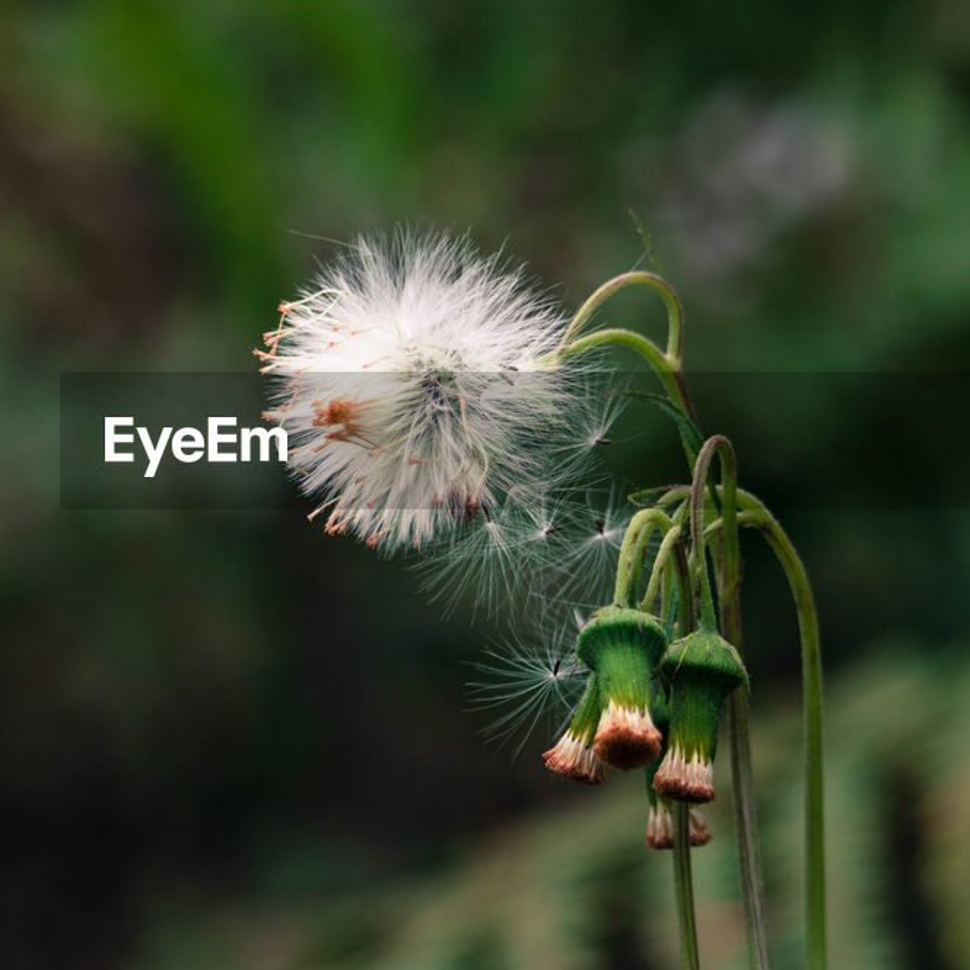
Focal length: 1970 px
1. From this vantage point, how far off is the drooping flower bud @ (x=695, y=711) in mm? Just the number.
140
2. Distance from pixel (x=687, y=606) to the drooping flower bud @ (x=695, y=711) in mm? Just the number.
8
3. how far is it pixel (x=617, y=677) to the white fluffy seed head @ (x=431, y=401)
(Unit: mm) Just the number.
29
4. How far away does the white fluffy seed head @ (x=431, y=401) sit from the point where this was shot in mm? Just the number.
159
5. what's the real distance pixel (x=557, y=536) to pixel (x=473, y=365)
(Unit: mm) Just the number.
16
